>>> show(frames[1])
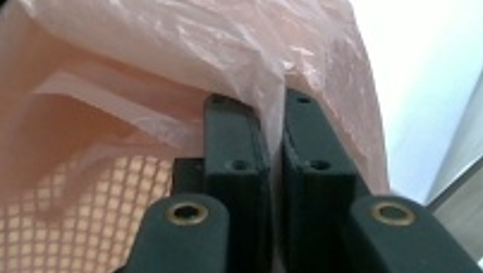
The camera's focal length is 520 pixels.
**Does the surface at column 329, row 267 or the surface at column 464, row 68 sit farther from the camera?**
The surface at column 464, row 68.

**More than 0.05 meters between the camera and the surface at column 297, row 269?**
Yep.

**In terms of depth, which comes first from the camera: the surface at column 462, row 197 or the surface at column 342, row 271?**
The surface at column 342, row 271.

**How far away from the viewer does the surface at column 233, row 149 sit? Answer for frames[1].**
0.087 meters.

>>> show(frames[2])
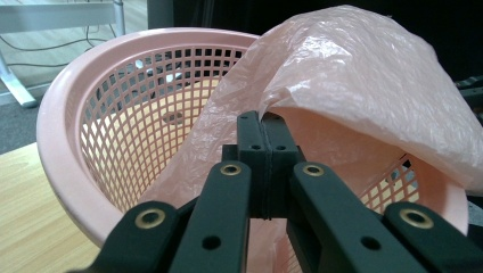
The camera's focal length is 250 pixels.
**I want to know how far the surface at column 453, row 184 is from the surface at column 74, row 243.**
0.393 meters.

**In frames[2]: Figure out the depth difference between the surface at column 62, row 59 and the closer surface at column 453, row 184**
1.570 meters.

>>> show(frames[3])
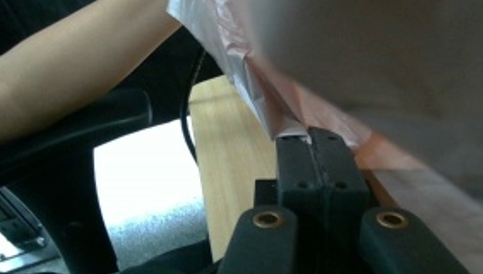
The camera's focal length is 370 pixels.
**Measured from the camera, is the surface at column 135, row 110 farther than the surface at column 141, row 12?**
Yep.

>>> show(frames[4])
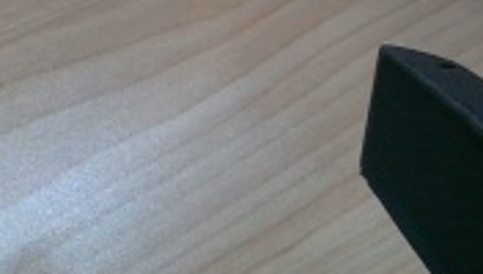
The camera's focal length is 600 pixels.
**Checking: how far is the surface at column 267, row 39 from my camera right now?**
0.177 meters.

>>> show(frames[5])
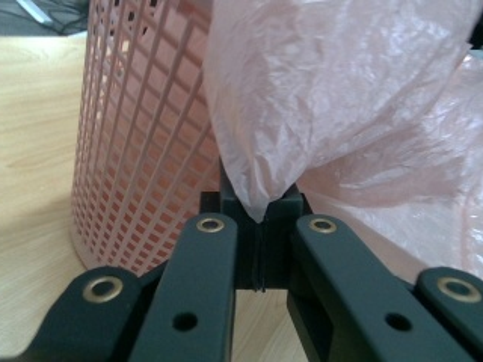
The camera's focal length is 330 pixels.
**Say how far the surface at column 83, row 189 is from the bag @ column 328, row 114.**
0.194 meters.

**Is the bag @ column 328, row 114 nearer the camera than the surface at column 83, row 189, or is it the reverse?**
The bag @ column 328, row 114.

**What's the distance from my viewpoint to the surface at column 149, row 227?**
0.201 meters.

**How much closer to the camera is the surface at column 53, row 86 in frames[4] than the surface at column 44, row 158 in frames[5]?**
0.171 meters.

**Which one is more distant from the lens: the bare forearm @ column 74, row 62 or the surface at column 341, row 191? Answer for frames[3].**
The bare forearm @ column 74, row 62.

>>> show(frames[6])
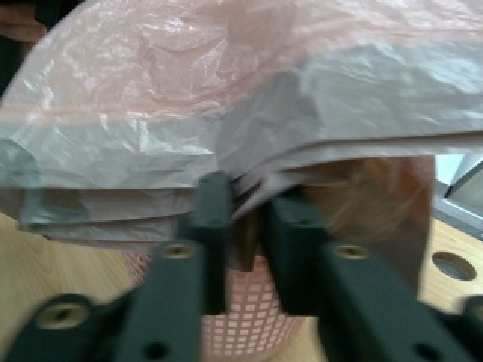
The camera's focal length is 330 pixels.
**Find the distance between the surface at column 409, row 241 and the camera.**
0.121 meters.

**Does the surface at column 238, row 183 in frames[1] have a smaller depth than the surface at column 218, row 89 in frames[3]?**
Yep.

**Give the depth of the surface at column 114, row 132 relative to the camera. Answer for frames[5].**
0.181 meters.

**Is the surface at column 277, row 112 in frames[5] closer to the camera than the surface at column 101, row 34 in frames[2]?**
Yep.

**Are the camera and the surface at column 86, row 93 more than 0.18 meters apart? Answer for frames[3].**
Yep.

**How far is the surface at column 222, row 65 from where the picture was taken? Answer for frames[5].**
0.100 meters.

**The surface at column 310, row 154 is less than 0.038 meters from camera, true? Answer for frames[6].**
Nope.

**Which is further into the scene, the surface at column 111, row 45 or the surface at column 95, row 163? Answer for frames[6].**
The surface at column 111, row 45.

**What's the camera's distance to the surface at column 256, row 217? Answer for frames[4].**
0.156 meters.

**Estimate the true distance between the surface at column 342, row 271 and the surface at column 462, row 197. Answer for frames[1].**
2.214 meters.

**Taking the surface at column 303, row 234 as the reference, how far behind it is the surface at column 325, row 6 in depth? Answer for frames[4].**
0.030 meters.

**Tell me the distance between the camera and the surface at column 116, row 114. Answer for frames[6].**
0.134 meters.

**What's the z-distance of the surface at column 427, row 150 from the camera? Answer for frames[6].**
0.086 meters.

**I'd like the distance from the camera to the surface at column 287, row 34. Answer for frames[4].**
0.180 meters.

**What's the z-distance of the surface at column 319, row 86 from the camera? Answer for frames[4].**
0.175 meters.

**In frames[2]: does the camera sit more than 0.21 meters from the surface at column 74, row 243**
Yep.

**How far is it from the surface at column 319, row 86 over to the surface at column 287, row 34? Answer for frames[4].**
0.019 meters.

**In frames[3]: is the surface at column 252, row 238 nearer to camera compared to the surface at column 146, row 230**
Yep.

